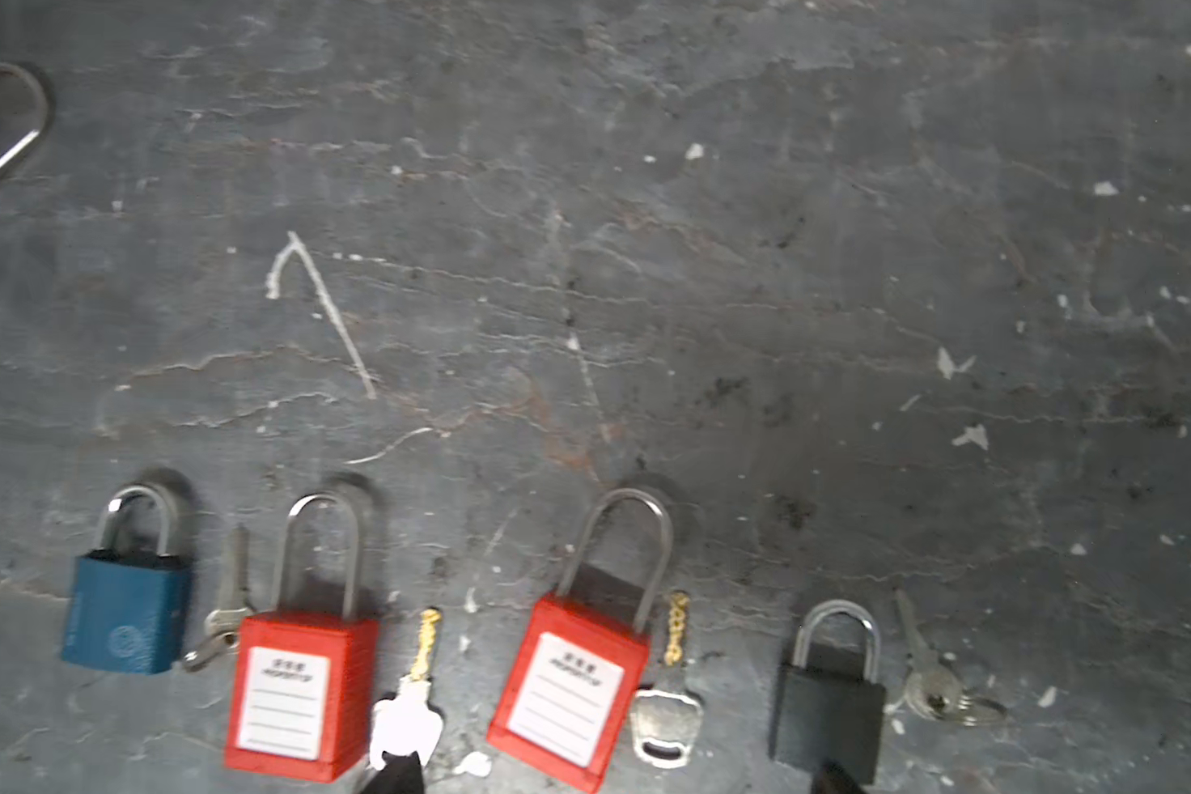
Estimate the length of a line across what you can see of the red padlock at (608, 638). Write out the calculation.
True size ~ 3.8 cm
Edges: (534, 610), (649, 654)
Size in the image = sqrt((649 - 534)**2 + (654 - 610)**2) = 123 px
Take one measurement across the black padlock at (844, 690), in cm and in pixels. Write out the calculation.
True size ~ 3.3 cm
Edges: (777, 681), (885, 696)
Size in the image = sqrt((885 - 777)**2 + (696 - 681)**2) = 109 px
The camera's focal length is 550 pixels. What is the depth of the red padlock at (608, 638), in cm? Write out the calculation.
Depth = focal length * true size / size in the image = 550 * 3.8 / 123 = 17.0 cm
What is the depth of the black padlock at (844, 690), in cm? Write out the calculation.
Depth = focal length * true size / size in the image = 550 * 3.3 / 109 = 16.7 cm
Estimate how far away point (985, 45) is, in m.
0.191
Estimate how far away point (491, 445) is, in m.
0.197
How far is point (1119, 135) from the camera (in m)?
0.185
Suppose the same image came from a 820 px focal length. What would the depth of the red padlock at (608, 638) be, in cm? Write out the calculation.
Depth = focal length * true size / size in the image = 820 * 3.8 / 123 = 25.3 cm
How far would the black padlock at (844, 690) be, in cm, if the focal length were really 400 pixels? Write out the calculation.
Depth = focal length * true size / size in the image = 400 * 3.3 / 109 = 12.1 cm
